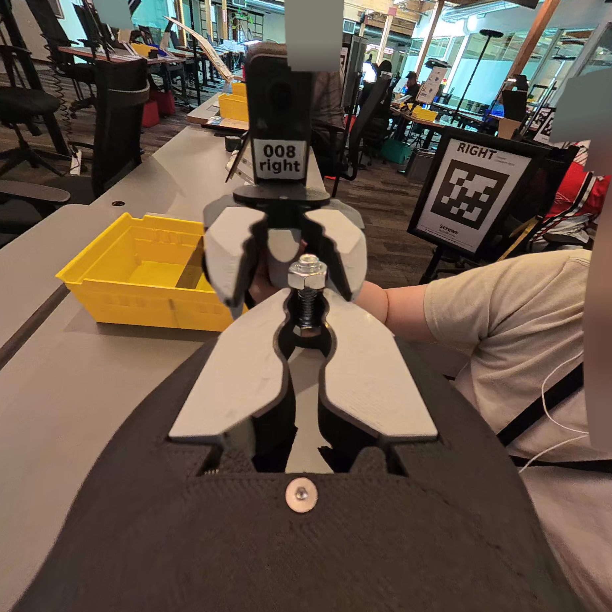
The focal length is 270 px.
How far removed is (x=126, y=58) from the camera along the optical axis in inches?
120.87

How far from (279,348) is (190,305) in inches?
14.54

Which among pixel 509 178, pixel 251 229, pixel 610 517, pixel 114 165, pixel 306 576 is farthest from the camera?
pixel 114 165

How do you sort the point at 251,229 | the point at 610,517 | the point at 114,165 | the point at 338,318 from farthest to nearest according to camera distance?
the point at 114,165 → the point at 610,517 → the point at 251,229 → the point at 338,318

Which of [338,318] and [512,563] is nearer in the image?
[512,563]

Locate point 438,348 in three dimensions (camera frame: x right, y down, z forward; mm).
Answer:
(335, 106, 667)

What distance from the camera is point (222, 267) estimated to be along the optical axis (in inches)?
4.68

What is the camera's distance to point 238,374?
0.080 metres

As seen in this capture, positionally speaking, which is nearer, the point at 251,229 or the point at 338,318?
the point at 338,318

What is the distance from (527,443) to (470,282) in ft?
0.699

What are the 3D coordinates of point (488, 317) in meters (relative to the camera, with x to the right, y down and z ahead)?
(0.250, 0.015, 0.359)

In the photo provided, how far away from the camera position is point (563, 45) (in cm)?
476.3

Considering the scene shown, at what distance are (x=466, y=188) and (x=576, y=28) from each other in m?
7.227

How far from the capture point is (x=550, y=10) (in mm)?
4212

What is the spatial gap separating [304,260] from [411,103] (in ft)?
18.286

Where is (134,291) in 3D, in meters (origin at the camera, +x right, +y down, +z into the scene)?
(-0.250, -0.021, 0.394)

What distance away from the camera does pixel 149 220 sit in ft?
1.754

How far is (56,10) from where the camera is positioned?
3.391 metres

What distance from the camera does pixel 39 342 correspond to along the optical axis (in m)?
0.408

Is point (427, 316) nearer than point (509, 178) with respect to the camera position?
Yes

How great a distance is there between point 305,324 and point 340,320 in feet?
0.086

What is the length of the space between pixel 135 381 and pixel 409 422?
42.7cm

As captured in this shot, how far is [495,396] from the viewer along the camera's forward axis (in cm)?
36.3
